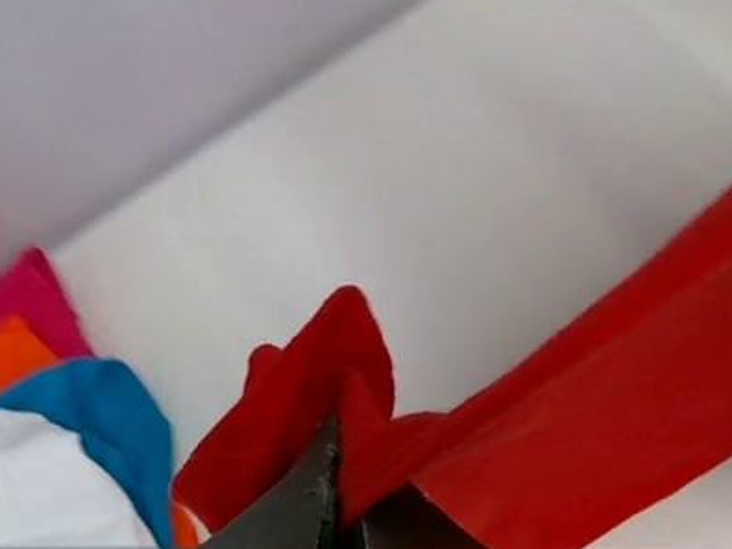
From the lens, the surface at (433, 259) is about 56.4 centimeters away.
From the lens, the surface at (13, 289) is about 59.7 centimeters away.
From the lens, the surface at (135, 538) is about 45.9 centimeters away.
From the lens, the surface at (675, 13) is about 61.3 centimeters away.
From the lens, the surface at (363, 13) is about 67.2 centimeters away.
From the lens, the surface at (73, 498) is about 45.8 centimeters away.
